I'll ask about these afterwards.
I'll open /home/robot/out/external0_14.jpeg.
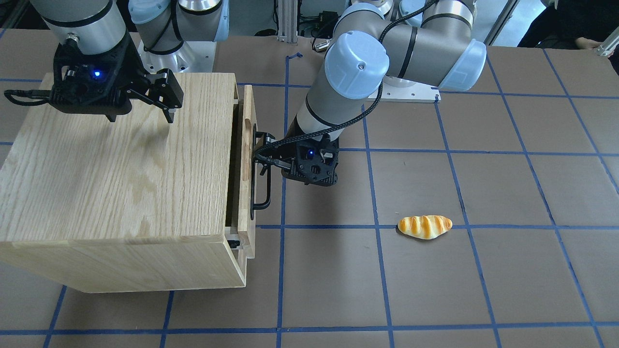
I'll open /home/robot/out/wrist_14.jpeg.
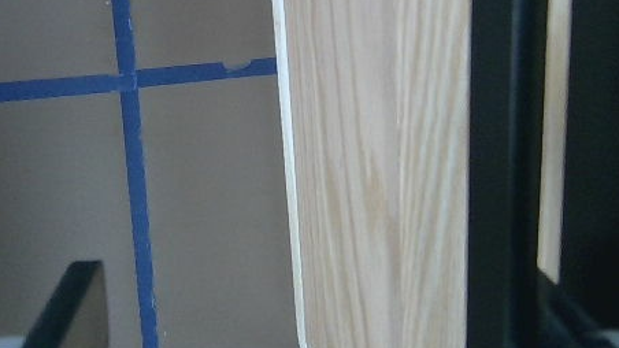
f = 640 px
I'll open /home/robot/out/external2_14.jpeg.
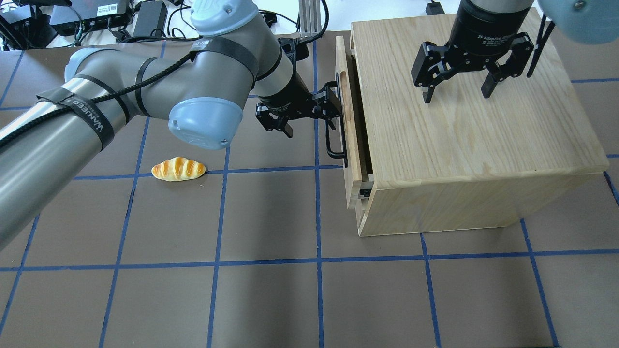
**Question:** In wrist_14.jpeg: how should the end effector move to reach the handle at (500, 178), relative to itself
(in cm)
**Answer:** right: 3.3 cm, up: 3.7 cm, back: 3.9 cm

